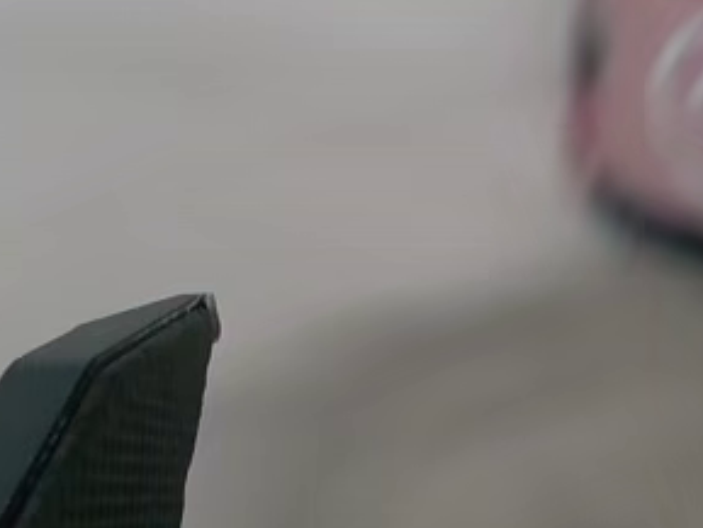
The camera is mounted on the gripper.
Point (x=692, y=188) closer than point (x=526, y=480)? Format: JSON Answer: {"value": false}
If I'm looking through this camera, how far away is point (x=66, y=427)? I need it in mm. Format: JSON Answer: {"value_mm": 73}
Camera-to-point (x=169, y=346) range? I need it in mm. Format: JSON Answer: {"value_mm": 92}
Distance between point (x=169, y=346) and point (x=66, y=427) please
I need it in mm. Format: JSON Answer: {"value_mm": 20}
Where along the depth axis is point (x=375, y=519), counting from the camera? I need it in mm. Format: JSON Answer: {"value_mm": 116}
What's the straight distance from point (x=375, y=519) over to point (x=13, y=463)? I need it in mm. Format: JSON Answer: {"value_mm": 56}
Point (x=609, y=246) or point (x=13, y=463): which one is nearer the camera? Format: JSON Answer: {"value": "point (x=13, y=463)"}
